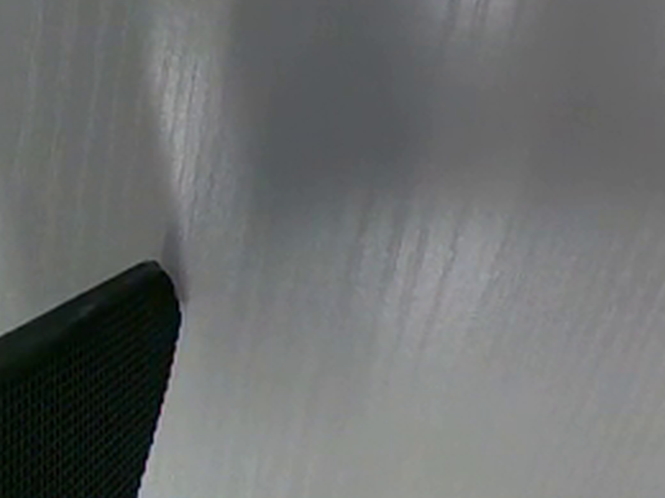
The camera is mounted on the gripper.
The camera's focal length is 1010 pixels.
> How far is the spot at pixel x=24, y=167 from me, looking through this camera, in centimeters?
14.7 cm.
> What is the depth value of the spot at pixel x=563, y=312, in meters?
0.164 m.
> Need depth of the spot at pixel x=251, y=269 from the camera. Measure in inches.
6.2 in.
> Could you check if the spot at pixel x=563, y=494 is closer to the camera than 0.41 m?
Yep.
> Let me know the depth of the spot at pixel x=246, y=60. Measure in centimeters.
14.0 cm.
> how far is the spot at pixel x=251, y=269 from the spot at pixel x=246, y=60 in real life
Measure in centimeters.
3.4 cm.
